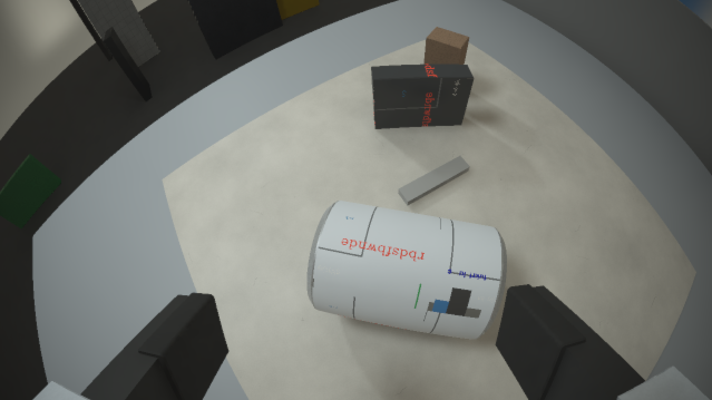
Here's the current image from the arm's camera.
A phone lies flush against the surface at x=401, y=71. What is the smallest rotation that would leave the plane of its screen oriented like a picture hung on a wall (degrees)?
89 deg
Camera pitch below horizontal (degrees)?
61 deg
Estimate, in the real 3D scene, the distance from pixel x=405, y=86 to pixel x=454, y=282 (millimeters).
171 mm
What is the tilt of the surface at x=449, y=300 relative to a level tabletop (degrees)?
34 deg
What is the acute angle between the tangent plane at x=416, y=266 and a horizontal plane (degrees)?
12 deg
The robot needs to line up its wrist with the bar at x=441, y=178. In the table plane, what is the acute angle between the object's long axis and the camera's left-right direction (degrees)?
29 deg
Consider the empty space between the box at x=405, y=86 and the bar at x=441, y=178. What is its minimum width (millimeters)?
43 mm
